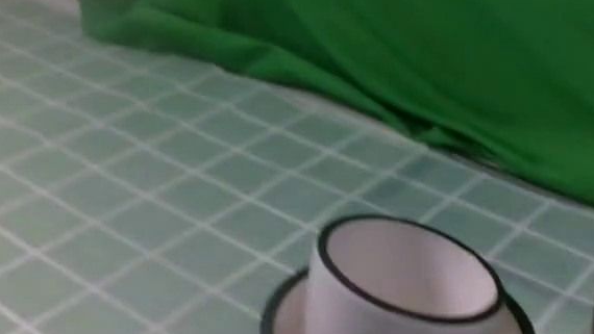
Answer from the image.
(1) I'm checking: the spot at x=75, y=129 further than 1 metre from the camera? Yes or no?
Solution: no
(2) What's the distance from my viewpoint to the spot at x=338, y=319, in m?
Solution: 0.358 metres
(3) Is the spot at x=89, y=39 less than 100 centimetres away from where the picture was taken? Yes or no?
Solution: yes
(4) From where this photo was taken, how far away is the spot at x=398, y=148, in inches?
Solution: 24.6 inches
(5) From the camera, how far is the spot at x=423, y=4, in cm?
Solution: 61.6 centimetres
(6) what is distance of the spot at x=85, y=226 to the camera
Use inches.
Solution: 21.5 inches
